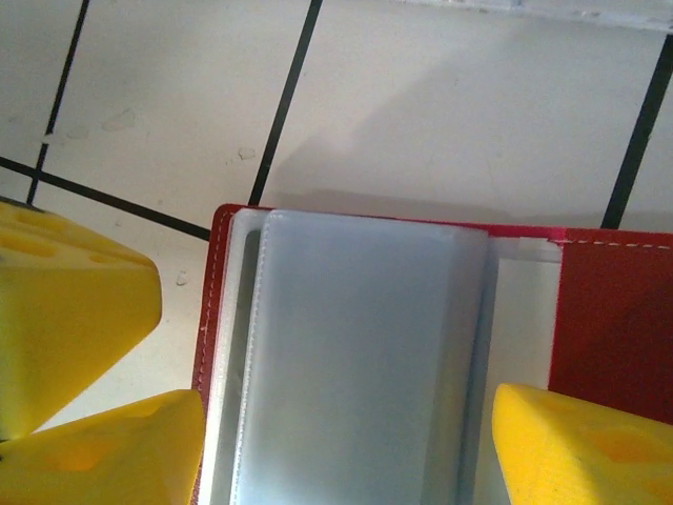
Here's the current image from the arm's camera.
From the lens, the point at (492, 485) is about 4.1 inches away.
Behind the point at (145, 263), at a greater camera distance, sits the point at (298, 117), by 1.3 inches.
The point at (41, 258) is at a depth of 3.0 inches.
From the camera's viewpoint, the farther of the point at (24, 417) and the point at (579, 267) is the point at (579, 267).
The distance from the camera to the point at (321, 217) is 4.6 inches.
